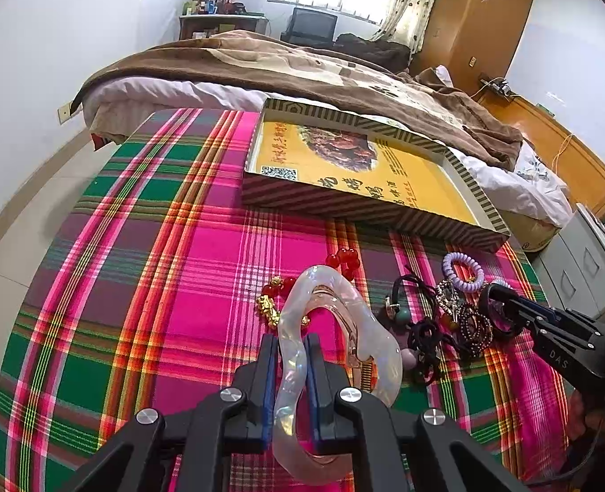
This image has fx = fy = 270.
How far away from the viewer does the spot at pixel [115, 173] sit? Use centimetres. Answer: 24.2cm
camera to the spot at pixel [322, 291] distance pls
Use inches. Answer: 4.5in
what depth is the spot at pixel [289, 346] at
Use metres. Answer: 0.101m
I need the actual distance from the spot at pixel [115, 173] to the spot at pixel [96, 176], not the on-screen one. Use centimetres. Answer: 2.3cm
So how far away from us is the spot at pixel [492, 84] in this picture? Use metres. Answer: 1.450m
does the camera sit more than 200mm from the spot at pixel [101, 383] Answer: no
